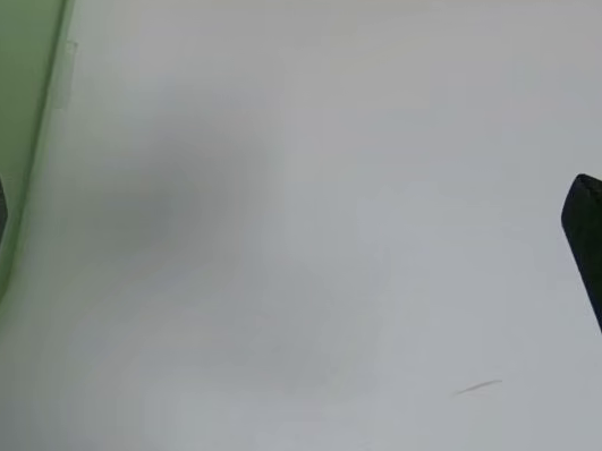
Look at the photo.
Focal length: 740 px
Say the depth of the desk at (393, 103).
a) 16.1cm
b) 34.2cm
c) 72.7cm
b) 34.2cm
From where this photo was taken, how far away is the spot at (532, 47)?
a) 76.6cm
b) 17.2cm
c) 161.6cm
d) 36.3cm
d) 36.3cm
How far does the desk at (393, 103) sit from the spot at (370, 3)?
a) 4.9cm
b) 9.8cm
a) 4.9cm
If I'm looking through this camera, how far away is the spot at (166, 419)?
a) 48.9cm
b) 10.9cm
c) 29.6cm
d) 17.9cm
c) 29.6cm
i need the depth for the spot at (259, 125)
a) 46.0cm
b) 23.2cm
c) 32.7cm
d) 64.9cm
c) 32.7cm
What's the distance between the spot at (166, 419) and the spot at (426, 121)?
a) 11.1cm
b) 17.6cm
b) 17.6cm
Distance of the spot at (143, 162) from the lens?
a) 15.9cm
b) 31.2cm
b) 31.2cm
